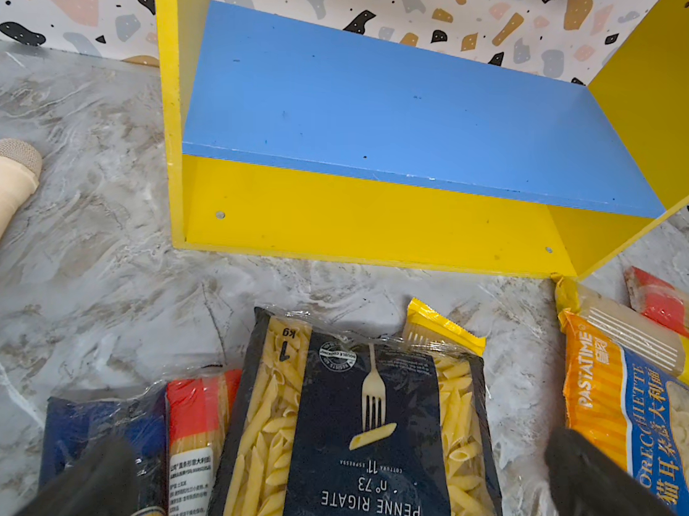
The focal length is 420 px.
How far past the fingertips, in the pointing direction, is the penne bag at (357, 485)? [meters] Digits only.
0.114
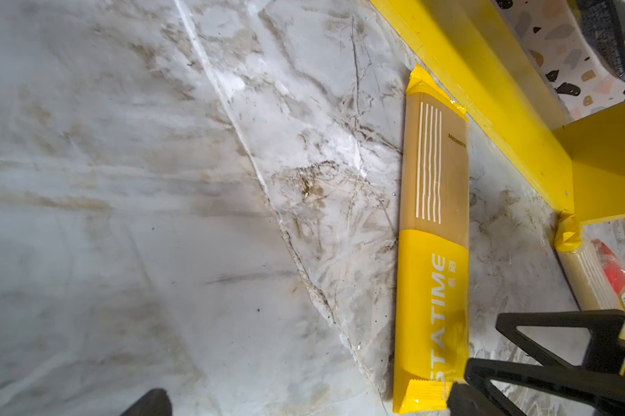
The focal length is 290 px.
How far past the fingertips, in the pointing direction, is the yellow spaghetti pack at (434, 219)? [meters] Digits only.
0.167
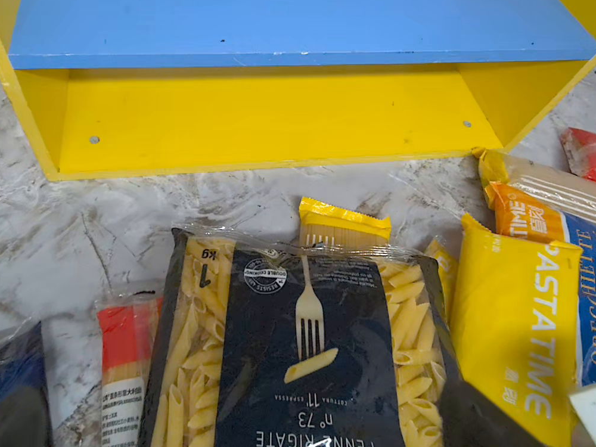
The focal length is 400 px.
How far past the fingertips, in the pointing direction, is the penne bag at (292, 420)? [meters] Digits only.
0.086
